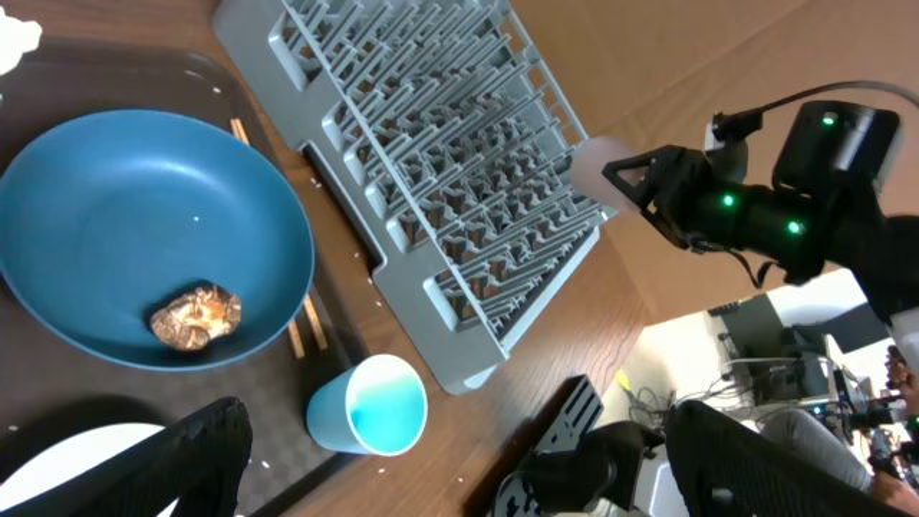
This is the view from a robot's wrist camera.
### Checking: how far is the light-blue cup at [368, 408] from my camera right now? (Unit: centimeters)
41.0 centimeters

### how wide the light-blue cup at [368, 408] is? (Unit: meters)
0.097 meters

